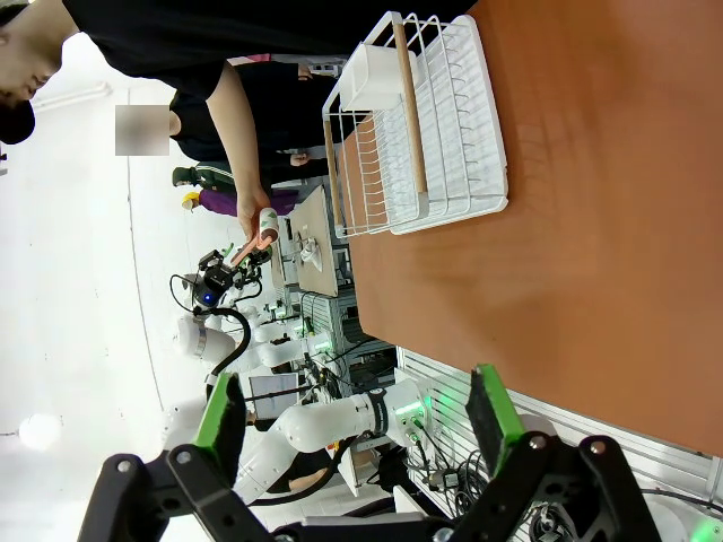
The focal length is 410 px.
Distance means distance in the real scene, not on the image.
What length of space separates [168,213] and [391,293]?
9.042ft

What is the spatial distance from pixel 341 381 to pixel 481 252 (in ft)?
4.751

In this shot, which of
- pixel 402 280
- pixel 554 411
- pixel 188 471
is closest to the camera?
pixel 188 471

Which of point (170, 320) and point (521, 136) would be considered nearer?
point (521, 136)

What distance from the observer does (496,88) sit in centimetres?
54.0

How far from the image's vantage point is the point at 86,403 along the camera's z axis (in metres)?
2.879

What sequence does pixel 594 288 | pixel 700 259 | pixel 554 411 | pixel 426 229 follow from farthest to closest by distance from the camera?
pixel 426 229
pixel 554 411
pixel 594 288
pixel 700 259

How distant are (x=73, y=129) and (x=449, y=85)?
12.161ft

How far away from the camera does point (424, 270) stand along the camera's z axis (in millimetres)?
882

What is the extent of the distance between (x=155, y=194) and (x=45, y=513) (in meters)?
3.334

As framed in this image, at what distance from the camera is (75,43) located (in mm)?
2324

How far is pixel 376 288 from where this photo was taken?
1.195m

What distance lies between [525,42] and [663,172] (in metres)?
0.266

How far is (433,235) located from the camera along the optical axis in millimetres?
815

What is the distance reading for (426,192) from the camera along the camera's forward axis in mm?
504

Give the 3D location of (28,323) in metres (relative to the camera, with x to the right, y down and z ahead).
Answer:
(-2.931, 0.391, 2.726)

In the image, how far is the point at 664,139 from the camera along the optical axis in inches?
11.89

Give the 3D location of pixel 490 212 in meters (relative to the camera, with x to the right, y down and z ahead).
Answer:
(0.202, -0.104, 0.616)

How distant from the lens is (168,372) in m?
3.136

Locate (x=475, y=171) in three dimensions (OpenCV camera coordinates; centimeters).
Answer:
(18.3, -17.5, 63.2)

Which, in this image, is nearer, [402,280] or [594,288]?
[594,288]

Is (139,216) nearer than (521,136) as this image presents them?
No

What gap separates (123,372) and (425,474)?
115.38 inches
